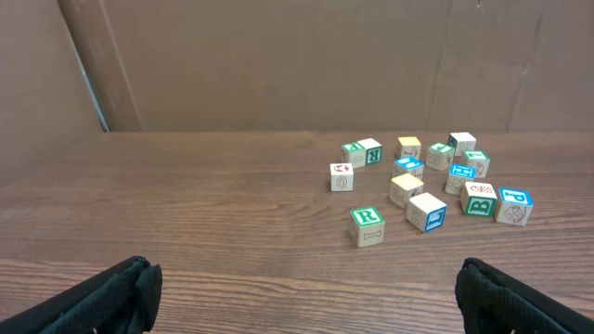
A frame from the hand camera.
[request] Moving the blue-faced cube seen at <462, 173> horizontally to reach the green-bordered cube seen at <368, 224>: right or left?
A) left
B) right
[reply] A
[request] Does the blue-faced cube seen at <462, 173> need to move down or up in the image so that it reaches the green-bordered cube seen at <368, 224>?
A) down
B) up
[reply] A
